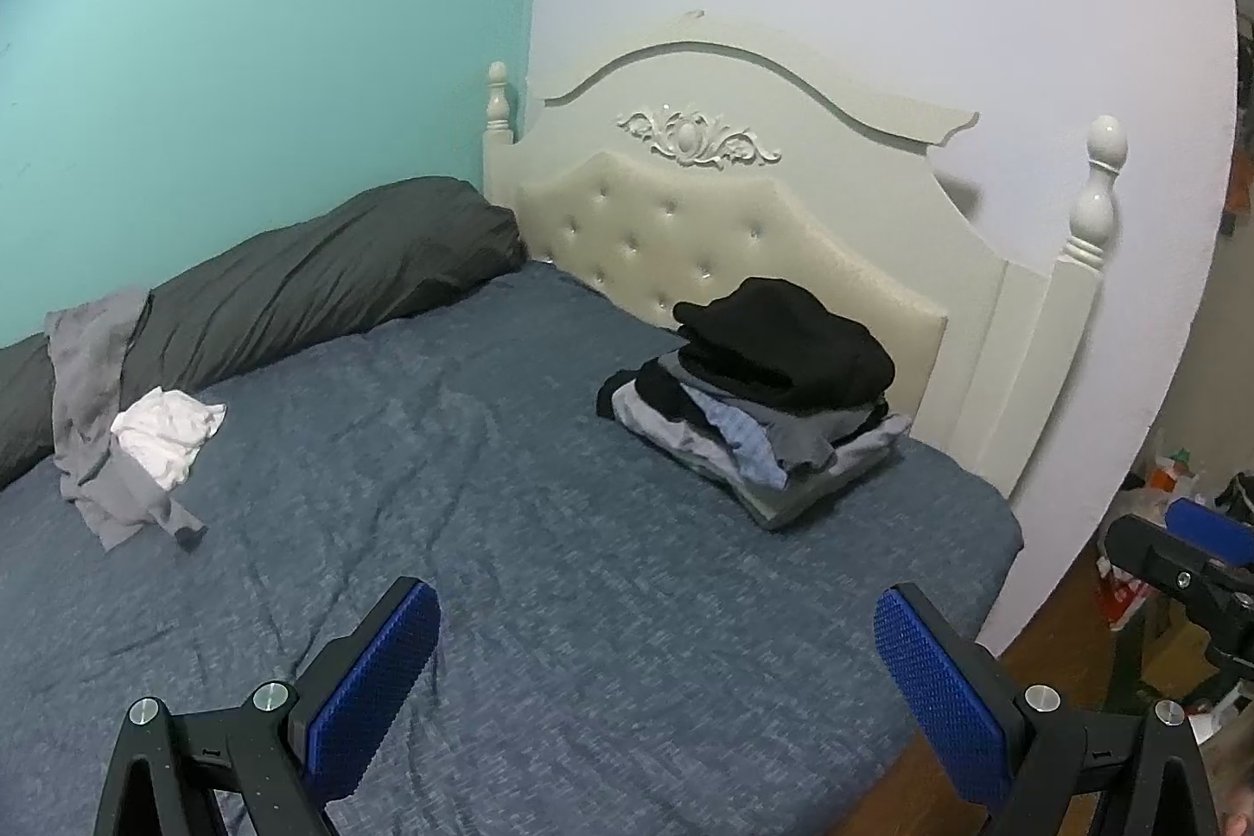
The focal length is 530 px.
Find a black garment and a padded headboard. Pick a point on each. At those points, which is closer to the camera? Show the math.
Black garment: pixel (766, 344), depth ≈ 56.7 cm
Padded headboard: pixel (694, 160), depth ≈ 87.9 cm
Depths: 56.7 < 87.9
Answer: black garment
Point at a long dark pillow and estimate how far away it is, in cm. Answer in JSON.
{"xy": [405, 246], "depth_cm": 101.1}
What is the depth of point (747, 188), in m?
0.820
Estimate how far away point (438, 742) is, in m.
0.391
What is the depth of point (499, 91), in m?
1.187
